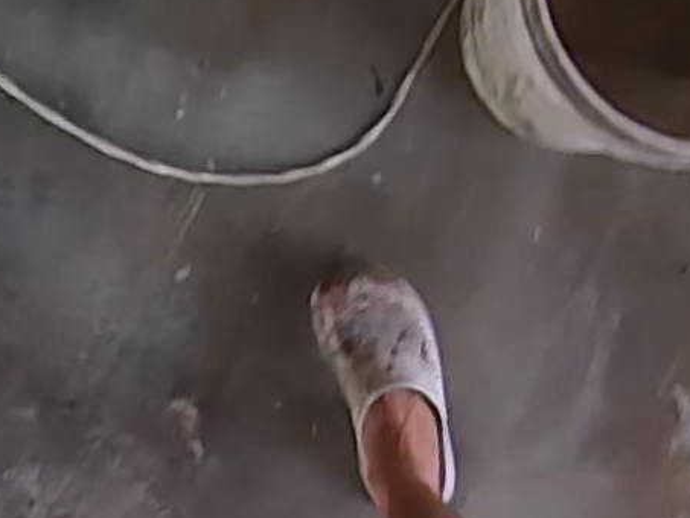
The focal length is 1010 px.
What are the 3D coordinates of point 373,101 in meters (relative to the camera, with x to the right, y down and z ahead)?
(0.030, -0.169, 1.110)

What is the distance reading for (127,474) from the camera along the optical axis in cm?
109.2

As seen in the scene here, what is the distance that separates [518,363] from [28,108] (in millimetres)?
598

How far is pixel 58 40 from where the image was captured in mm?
1063

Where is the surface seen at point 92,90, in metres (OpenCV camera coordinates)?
(-0.267, -0.176, 1.066)

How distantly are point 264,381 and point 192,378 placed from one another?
0.079 m

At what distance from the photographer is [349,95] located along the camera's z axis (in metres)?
1.107

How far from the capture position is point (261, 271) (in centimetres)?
109.7

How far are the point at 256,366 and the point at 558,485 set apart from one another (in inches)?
14.55

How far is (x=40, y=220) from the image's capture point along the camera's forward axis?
1069 millimetres

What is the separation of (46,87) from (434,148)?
0.417 m

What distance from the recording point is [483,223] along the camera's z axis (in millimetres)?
1121

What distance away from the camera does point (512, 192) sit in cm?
112.4

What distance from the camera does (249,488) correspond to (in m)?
1.114

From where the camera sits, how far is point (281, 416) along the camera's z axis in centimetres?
111.0

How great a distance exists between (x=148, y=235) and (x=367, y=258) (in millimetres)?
238

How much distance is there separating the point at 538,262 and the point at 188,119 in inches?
16.31

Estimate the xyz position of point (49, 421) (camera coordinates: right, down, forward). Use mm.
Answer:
(-320, 176, 1078)
